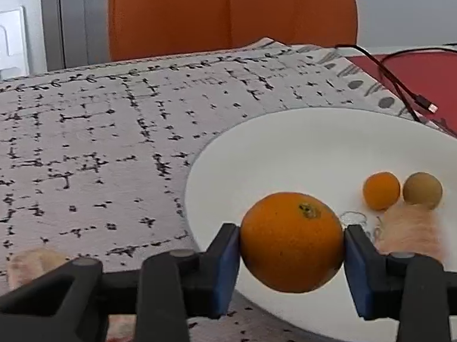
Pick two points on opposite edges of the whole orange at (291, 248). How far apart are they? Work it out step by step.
Physical size ≈ 3.2 cm
Edge pixels: (291, 192), (291, 292)
Apparent size = 292 - 192 = 100 px
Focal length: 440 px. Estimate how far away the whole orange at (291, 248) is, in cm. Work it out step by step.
Distance from the camera = focal length · physical size / apparent size = 440 · 3.2 / 100 = 14.1 cm
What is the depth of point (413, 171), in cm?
30.6
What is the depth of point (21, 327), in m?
0.060
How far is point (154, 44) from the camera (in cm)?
64.7
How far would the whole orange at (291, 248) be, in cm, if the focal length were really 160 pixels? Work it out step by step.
Distance from the camera = focal length · physical size / apparent size = 160 · 3.2 / 100 = 5.1 cm
